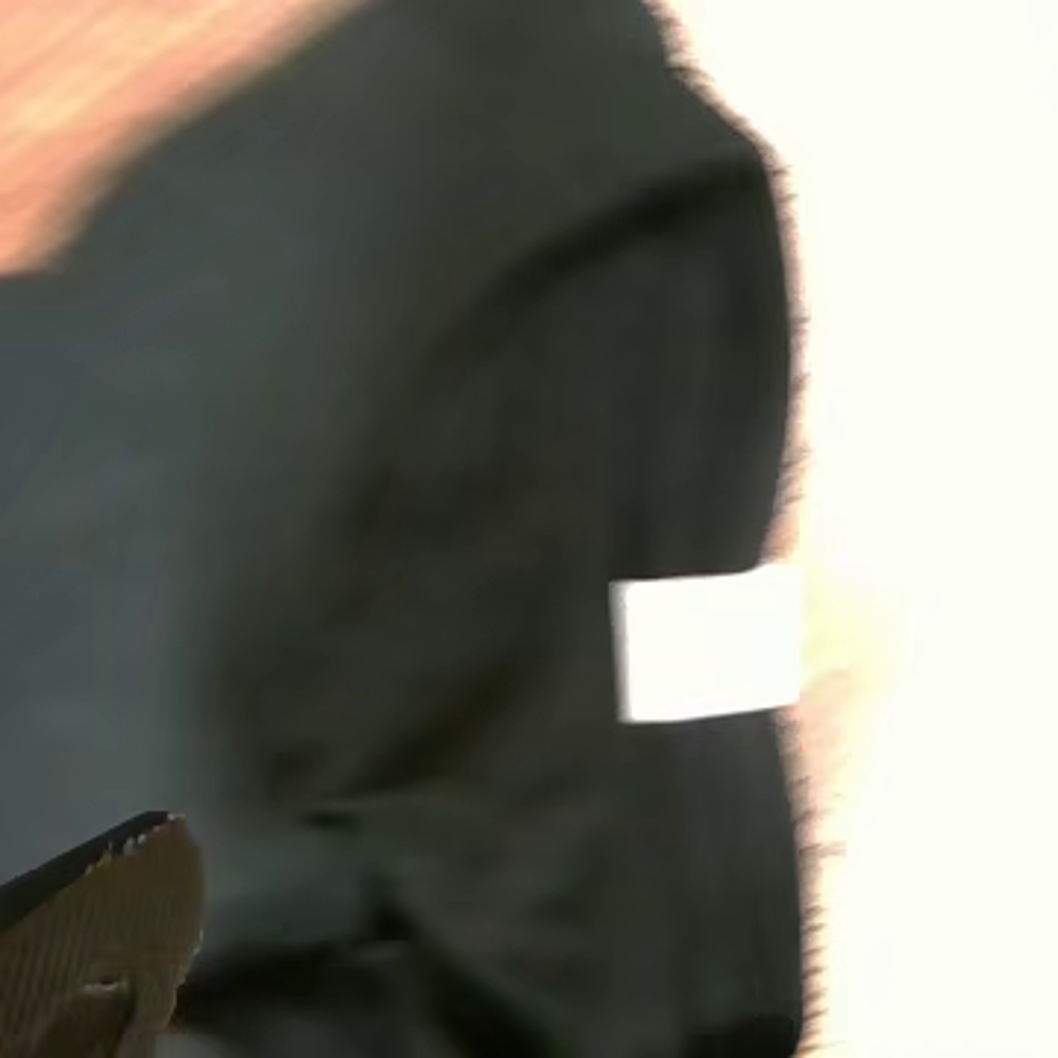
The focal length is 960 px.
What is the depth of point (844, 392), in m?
0.198
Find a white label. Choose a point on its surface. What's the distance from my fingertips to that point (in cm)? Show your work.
Where the fingertips would meet: at (651, 869), depth ≈ 9.5 cm
White label: at (703, 648), depth ≈ 20.8 cm
Ahead = object depth − fingertip depth = 20.8 − 9.5 = 11.3 cm
Right of the fingertips ≈ 1.0 cm
Down from the fingertips ≈ -0.8 cm
Total distance = √(ahead² + right² + down²) = √(11.3² + 1.0² + (-0.8)²) = 11.4 cm
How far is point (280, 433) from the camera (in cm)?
20.7
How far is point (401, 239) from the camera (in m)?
0.196
